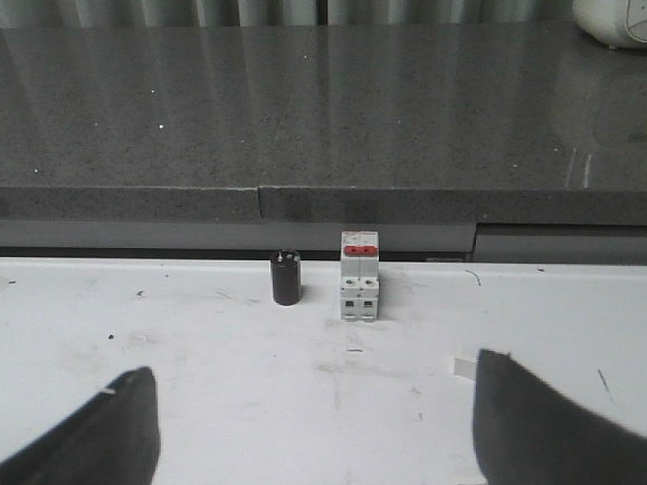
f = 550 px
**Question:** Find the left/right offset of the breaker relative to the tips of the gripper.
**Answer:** Right by 40 mm.

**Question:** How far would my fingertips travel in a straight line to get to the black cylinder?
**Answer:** 414 mm.

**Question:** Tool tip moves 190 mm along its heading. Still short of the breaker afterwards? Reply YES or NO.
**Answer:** YES.

